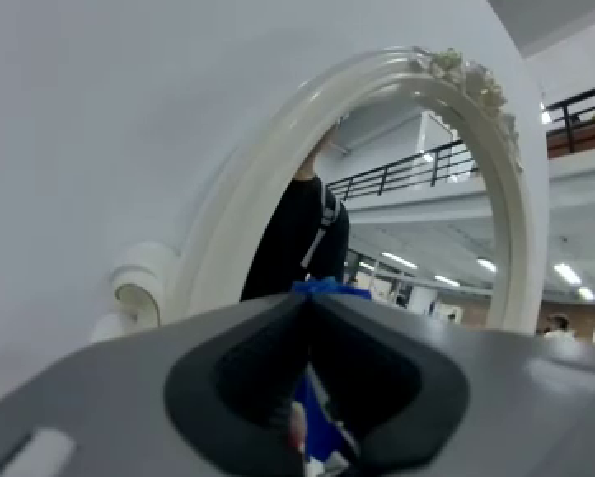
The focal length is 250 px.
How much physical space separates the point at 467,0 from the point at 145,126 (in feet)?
2.68

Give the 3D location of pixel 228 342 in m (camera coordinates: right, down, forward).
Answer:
(-0.021, 0.032, 0.076)

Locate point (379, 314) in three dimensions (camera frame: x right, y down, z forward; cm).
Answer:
(3.1, 2.9, 9.4)

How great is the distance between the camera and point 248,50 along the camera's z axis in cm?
19.6

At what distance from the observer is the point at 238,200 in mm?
179

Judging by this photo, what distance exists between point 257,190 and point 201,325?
0.12 metres

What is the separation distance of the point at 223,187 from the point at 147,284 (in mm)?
86

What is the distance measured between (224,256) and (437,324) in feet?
0.47

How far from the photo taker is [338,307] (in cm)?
10.3

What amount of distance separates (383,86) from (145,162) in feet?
0.82

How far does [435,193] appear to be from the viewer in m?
3.03

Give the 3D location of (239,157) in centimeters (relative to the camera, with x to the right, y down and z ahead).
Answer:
(-4.4, -6.0, 17.8)

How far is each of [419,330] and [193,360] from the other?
0.221ft

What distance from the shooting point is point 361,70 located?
210 mm

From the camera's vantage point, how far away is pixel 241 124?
0.660 ft

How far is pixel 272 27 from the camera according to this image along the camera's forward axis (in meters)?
0.20

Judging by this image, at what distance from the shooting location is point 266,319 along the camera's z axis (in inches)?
3.71

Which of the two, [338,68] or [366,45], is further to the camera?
[366,45]

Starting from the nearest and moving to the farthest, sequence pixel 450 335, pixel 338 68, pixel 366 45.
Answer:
pixel 450 335 < pixel 338 68 < pixel 366 45

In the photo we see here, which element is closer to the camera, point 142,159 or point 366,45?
point 142,159

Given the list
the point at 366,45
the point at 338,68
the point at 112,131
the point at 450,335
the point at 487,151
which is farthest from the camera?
the point at 487,151

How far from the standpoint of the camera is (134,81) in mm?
165
